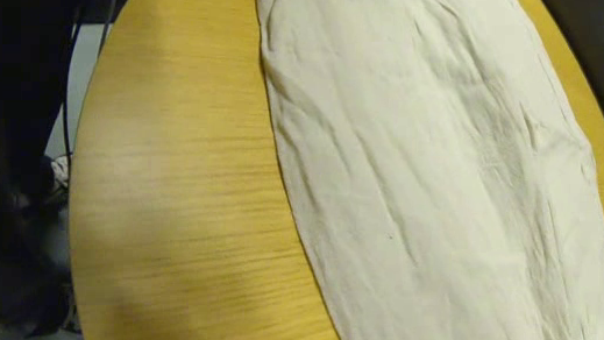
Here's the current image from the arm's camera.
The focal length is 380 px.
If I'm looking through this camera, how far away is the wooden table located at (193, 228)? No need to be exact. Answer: 0.14 metres.
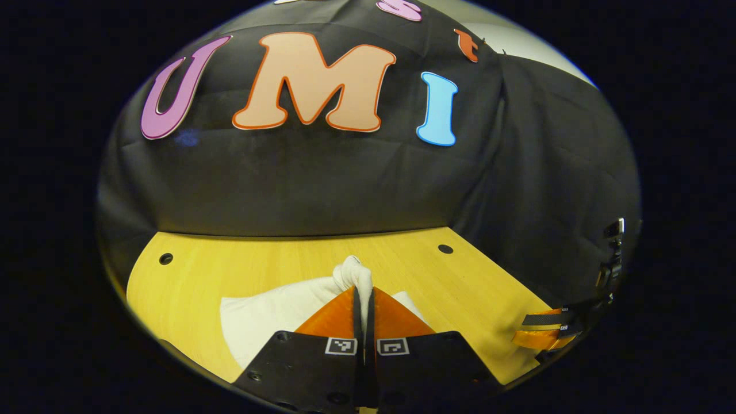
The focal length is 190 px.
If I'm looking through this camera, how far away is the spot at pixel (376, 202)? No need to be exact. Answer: 0.50 metres.
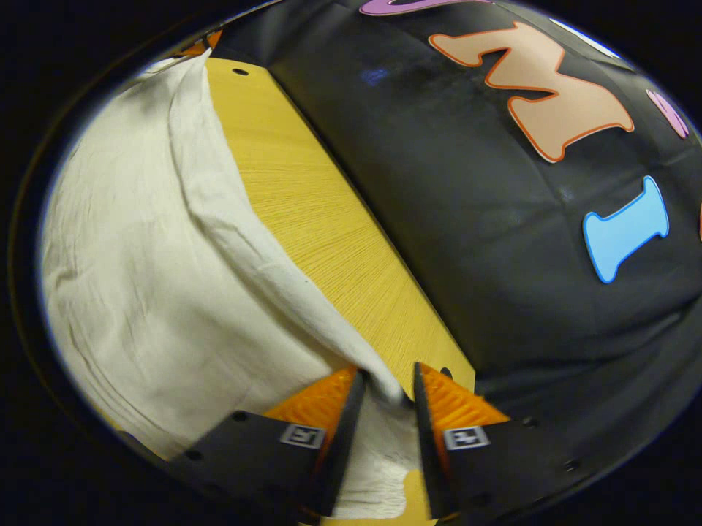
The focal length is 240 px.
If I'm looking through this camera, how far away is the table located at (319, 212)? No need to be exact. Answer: 0.33 metres.
